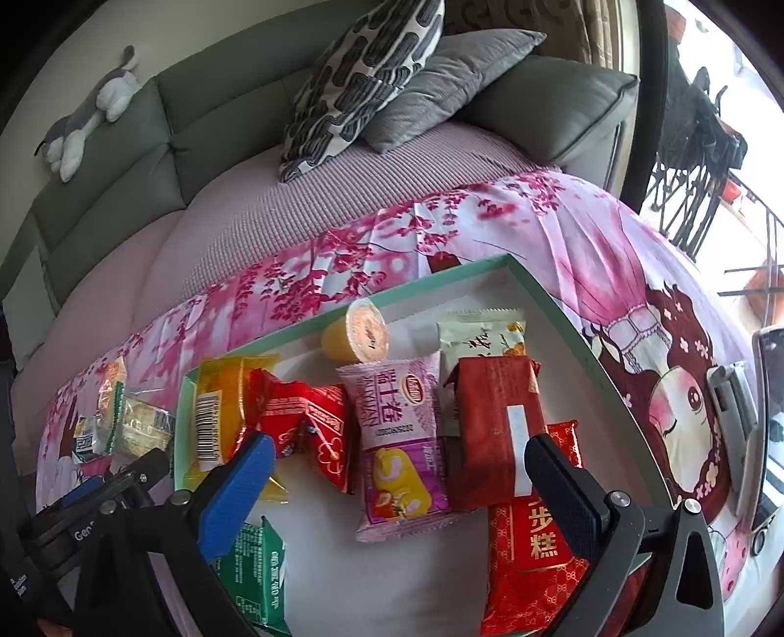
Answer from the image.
[request] Hey, could you tell me where the jelly cup sits relative to the gripper camera? Give me x, y, z in cm, with the axes defined as x right, y down, z forward.
[reply] (-2.6, -0.6, 19.5)
